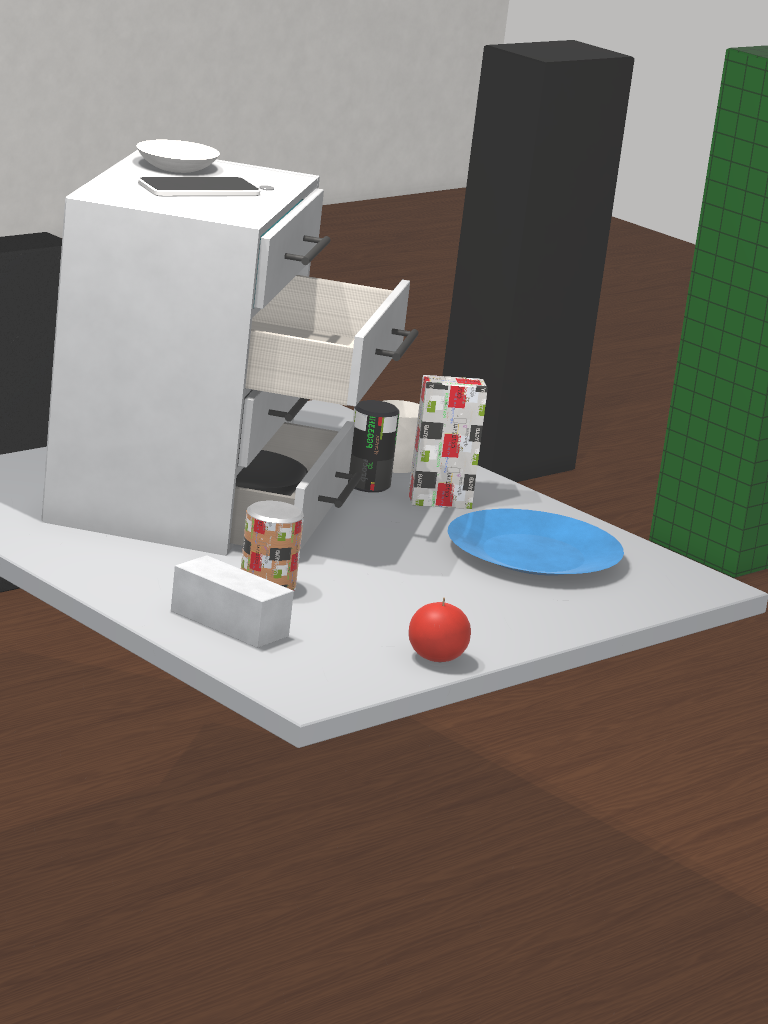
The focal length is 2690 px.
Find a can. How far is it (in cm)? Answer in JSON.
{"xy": [273, 542], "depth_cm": 344.5}
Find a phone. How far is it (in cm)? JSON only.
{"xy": [198, 186], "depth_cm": 359.3}
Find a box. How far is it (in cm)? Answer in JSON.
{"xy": [447, 441], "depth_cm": 384.1}
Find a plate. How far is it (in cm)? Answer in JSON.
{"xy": [535, 541], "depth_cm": 377.5}
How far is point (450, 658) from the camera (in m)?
3.320
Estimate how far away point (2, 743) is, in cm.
467.9
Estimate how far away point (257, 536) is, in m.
3.448
